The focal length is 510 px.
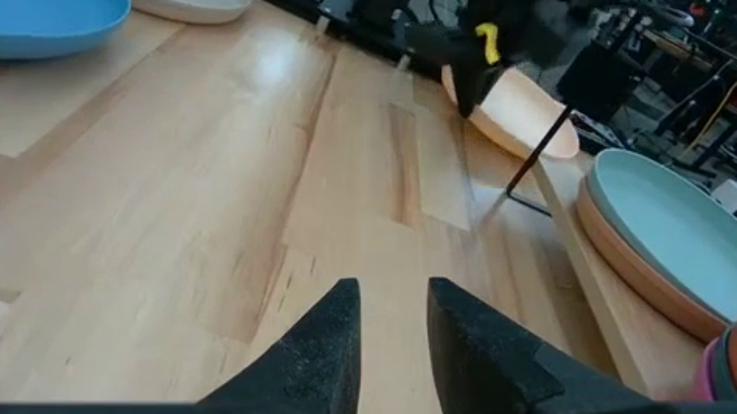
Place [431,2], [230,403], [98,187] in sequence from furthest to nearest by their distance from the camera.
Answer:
1. [431,2]
2. [98,187]
3. [230,403]

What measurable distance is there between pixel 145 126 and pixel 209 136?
1.55 inches

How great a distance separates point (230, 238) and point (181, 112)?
115mm

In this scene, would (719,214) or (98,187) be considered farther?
(719,214)

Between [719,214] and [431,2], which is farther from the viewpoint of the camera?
[431,2]

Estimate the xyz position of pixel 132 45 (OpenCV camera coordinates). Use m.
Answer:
(-0.174, -0.119, 0.366)

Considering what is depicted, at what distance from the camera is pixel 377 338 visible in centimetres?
25.8

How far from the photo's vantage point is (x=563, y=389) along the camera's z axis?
0.06m

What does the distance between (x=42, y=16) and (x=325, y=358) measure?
14.83 inches

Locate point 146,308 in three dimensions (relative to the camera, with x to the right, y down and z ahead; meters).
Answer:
(-0.095, 0.044, 0.212)

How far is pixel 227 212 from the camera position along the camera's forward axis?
27.9cm

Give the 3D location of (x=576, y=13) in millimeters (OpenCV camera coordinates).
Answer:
(165, -155, 408)

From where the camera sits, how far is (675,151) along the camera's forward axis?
3.70 metres

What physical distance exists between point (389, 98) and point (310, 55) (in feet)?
0.30

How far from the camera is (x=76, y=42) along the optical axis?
0.977ft

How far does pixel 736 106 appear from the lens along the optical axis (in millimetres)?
3513

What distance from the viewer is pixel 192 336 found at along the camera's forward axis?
0.21 m

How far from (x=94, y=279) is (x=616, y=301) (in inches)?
11.10

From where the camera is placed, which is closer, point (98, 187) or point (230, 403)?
point (230, 403)

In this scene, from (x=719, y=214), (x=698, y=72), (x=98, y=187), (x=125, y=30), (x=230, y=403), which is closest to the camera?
(x=230, y=403)

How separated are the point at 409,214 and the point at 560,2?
213mm

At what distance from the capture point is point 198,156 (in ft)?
1.00

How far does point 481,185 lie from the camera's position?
0.45 metres
